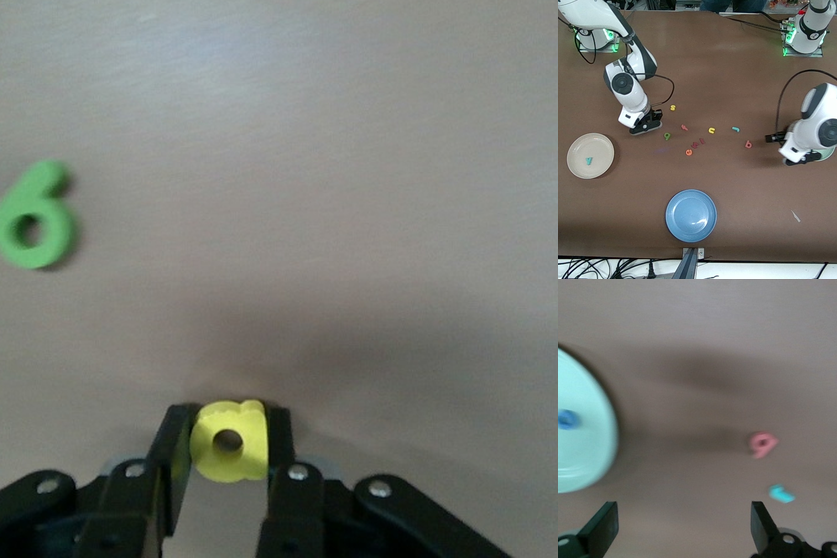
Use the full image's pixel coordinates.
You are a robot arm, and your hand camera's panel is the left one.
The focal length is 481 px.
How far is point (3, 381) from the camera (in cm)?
16.6
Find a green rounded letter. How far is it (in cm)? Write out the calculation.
Position in the image: (30, 221)
Edge pixels: (10, 189), (73, 245)
Size in the image = √((73 − 10)² + (245 − 189)²) = 84 px
Real size ≈ 2.5 cm
Distance from the camera = focal length × real size ÷ size in the image = 481 × 2.5 ÷ 84 = 14.3 cm
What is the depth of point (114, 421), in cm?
16.5
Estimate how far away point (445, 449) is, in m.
0.16
